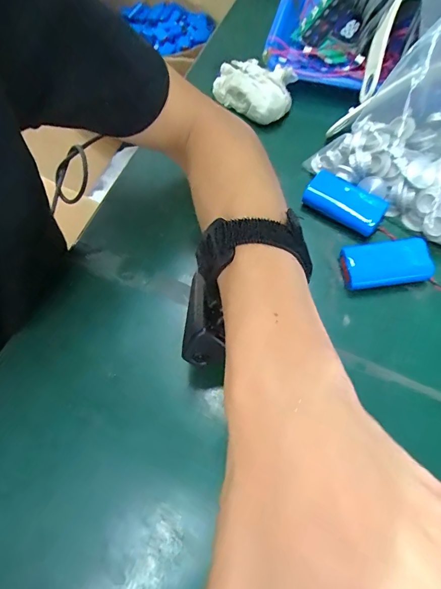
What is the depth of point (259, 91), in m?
0.379
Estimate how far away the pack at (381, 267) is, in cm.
31.6
